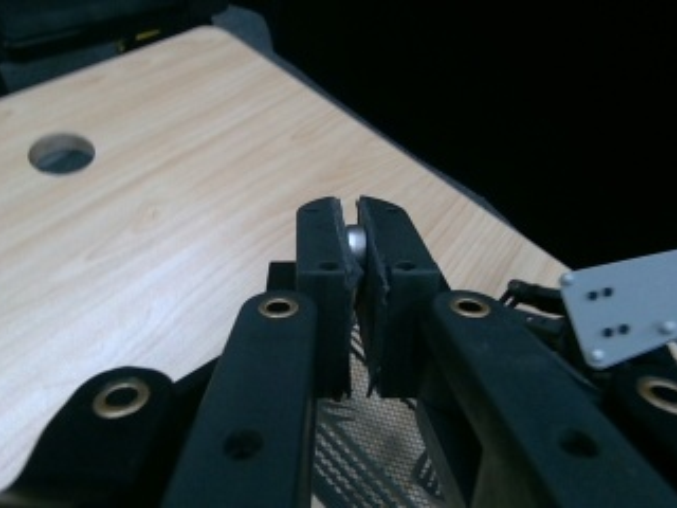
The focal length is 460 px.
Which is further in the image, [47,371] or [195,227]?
[195,227]

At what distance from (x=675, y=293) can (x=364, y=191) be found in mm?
256

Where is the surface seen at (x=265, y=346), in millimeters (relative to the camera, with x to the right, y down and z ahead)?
(-11, 13, 67)

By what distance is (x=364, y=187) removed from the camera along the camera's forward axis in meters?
0.432

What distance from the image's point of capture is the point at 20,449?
0.244m

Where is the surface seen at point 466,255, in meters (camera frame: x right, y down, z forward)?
(0.113, 0.001, 0.414)

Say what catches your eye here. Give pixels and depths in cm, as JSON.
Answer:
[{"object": "slim silver utensil handle", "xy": [356, 240], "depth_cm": 10.4}]

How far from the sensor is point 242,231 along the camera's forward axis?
368mm

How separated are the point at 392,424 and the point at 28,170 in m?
0.337

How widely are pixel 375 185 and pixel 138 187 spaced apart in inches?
8.26

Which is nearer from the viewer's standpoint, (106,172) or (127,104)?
(106,172)

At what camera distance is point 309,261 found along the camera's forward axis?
88 mm

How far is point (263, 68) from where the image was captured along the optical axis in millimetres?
502

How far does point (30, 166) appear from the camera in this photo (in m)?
0.355

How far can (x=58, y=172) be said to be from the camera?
0.359 meters

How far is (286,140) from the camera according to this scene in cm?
44.3

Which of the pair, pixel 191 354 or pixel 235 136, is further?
pixel 235 136

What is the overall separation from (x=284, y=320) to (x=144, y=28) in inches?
43.18
